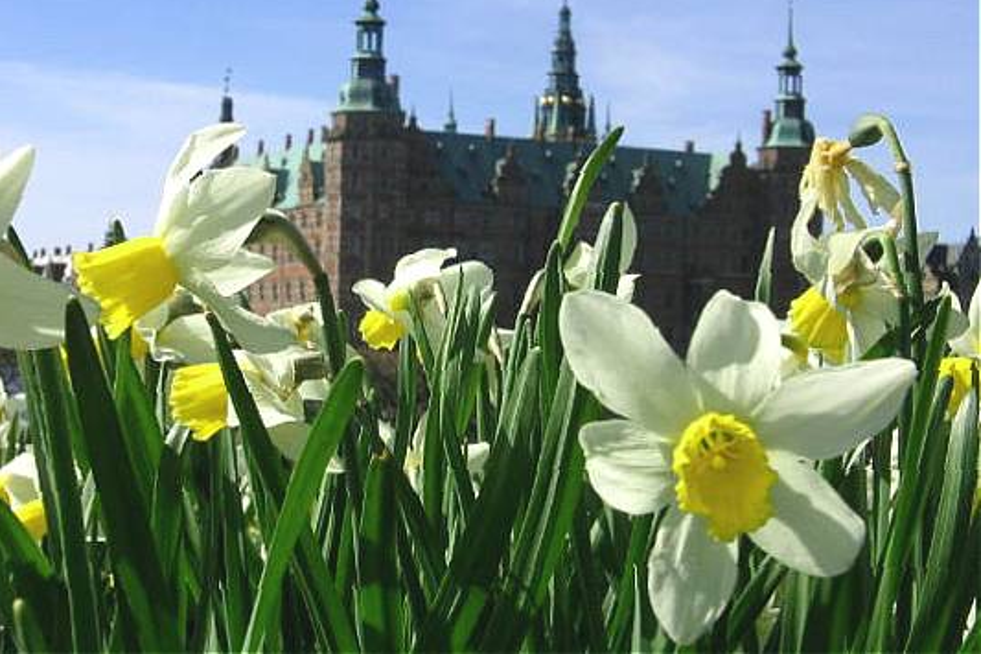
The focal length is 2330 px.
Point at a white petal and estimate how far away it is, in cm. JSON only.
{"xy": [832, 408], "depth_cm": 51.7}
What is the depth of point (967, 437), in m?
0.571
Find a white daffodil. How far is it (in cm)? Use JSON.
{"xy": [722, 446], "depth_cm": 51.2}
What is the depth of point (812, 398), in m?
0.518
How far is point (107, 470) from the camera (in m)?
0.534
